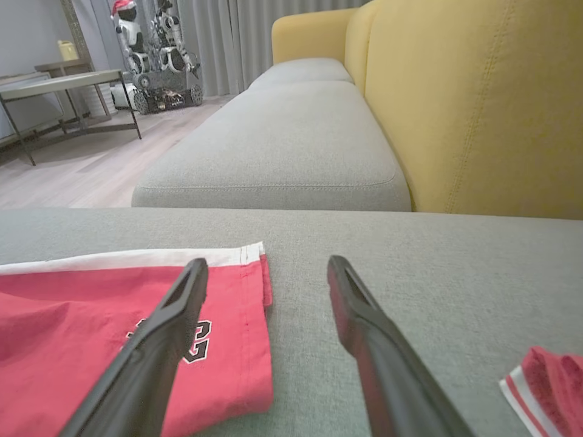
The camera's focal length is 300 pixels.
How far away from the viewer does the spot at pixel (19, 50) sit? I'd say 234.9 centimeters.
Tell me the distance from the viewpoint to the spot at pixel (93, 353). 17.9 centimeters from the camera.
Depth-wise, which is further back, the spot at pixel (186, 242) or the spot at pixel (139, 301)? The spot at pixel (186, 242), by depth.
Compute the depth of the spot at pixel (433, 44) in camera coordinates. It's about 53.8 centimeters away.
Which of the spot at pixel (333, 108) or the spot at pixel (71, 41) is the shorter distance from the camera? Pretty sure it's the spot at pixel (333, 108).
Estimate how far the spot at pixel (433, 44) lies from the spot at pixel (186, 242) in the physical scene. Close to 52.1 centimeters.
